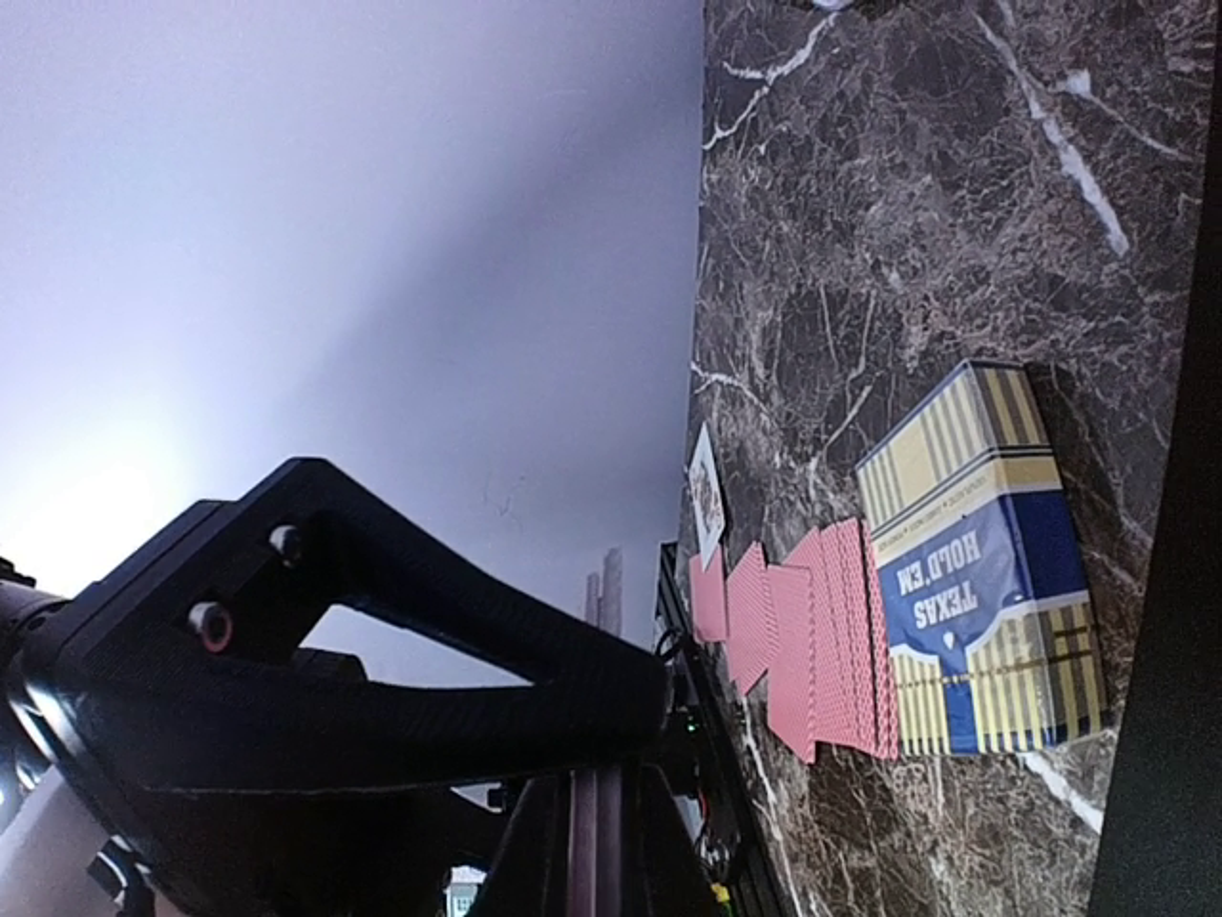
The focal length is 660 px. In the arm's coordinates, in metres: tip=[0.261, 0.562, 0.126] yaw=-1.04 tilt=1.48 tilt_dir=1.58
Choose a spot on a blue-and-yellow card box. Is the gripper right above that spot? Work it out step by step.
Blue-and-yellow card box: pixel (990, 621)
Where the gripper would land: (1066, 714)
Error right in the picture ≈ -0.022 m
Error up in the picture ≈ 0.018 m
Picture right, in the arm's axes = (cos(yaw), sin(yaw)) = (cos(-1.04), sin(-1.04)) = (0.506, -0.862)
Picture up, in the arm's axes = (-sin(yaw), cos(yaw)) = (0.862, 0.506)
Move = error right * picture right + error up * picture up = -0.022 * (0.506, -0.862) + 0.018 * (0.862, 0.506) = (0.004, 0.028) m
New position = tip + move = (0.261, 0.562) + (0.004, 0.028) = (0.265, 0.590) m
Length of the move = sqrt(0.004^2 + 0.028^2) = 0.028 m
Lined up (within 0.02 m)? 0.028 >= 0.02, so no
